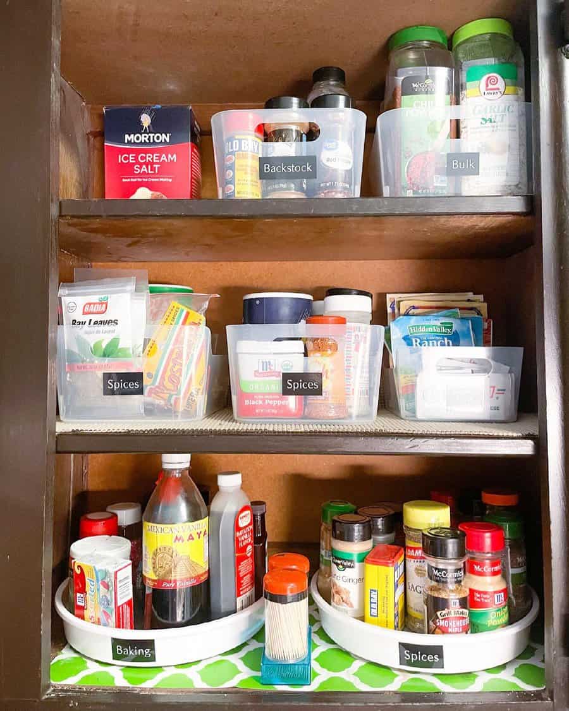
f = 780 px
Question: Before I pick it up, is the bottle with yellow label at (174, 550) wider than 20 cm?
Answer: No.

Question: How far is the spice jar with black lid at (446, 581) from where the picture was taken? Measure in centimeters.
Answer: 82.0 cm.

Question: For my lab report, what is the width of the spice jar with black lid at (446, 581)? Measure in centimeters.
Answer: 3.9 cm.

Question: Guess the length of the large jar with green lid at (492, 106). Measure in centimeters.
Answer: 19.0 cm.

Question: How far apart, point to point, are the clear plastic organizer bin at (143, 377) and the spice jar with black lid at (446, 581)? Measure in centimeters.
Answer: 39.0 cm.

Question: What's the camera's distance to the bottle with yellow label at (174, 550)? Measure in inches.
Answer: 34.0 in.

